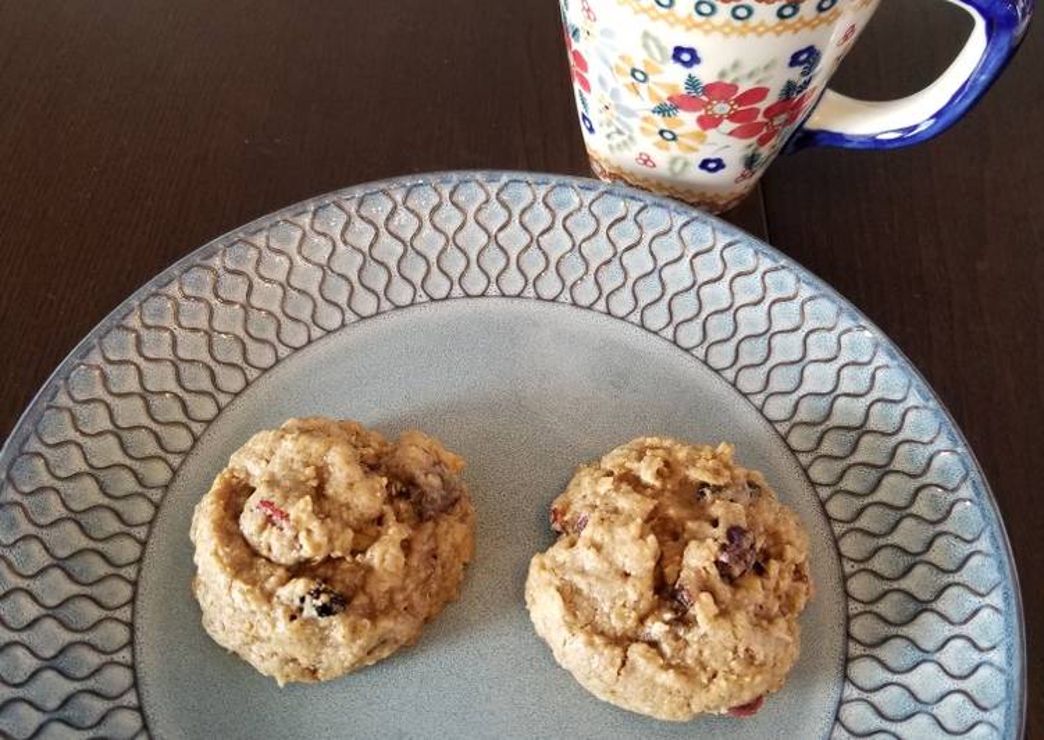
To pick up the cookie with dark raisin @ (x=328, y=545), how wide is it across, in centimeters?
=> 6.7 centimeters
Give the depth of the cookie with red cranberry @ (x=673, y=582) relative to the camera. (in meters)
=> 0.306 meters
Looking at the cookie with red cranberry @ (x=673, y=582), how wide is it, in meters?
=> 0.067 meters
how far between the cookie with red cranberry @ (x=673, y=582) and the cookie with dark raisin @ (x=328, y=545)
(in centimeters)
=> 8.0 centimeters
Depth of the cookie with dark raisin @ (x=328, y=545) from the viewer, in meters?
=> 0.302 meters
